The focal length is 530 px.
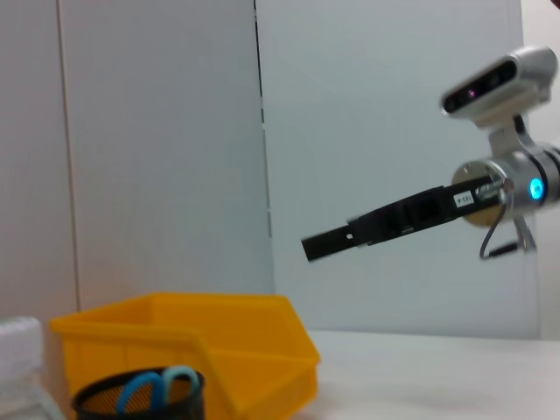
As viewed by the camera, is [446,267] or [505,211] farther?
[446,267]

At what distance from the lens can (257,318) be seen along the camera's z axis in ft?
1.773

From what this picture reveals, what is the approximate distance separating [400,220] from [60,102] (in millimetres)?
357

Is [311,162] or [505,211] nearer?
[505,211]

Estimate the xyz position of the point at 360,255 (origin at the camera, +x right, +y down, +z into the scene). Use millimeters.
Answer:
(137, 69, 837)

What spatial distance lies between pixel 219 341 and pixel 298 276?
337mm

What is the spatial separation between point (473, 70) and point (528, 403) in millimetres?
458

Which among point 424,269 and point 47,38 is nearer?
point 47,38

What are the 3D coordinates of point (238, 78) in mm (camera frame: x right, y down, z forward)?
(-56, -212, 842)

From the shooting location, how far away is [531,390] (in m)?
0.550

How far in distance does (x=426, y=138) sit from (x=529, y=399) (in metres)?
0.394

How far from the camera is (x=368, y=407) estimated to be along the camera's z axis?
1.774ft

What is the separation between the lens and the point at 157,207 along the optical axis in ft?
2.166

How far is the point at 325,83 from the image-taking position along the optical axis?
857 millimetres

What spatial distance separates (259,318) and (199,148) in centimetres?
29.6

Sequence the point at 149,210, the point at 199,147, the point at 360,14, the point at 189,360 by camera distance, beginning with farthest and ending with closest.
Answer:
the point at 360,14 → the point at 199,147 → the point at 149,210 → the point at 189,360

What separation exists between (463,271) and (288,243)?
10.95 inches

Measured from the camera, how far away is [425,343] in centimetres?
75.0

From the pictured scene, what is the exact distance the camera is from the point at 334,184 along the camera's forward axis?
853 millimetres

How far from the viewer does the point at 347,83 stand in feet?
2.755

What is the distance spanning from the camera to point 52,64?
53.6 centimetres

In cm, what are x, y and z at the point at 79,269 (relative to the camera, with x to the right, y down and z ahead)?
(-20.0, 5.9, 55.1)

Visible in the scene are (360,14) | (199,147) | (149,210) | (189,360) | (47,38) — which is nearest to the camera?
(189,360)
